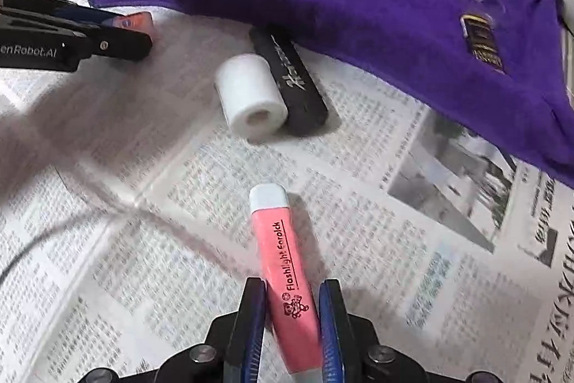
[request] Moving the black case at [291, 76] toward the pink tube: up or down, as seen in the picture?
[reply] down
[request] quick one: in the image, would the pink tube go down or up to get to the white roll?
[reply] up
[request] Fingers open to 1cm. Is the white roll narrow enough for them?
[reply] nope
